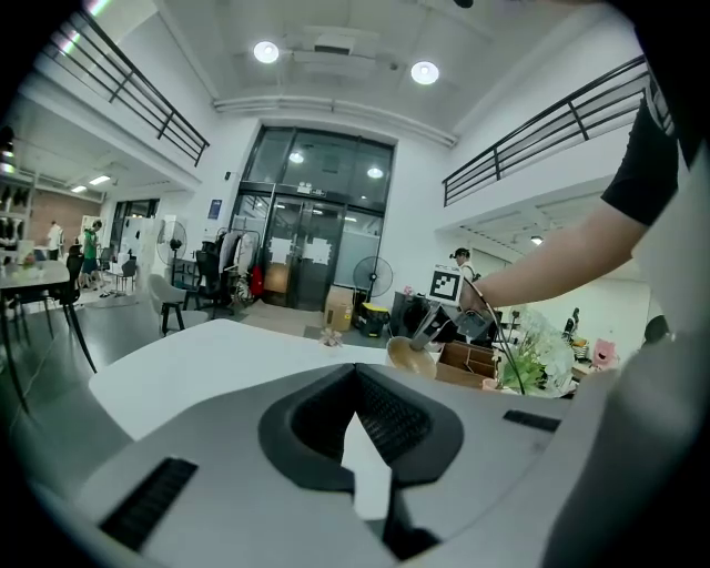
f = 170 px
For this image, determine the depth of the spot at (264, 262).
369 centimetres
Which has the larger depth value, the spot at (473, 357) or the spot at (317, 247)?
the spot at (317, 247)
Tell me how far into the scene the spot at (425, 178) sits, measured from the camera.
370 centimetres
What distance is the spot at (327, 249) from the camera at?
383 centimetres
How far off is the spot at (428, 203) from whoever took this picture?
375 centimetres
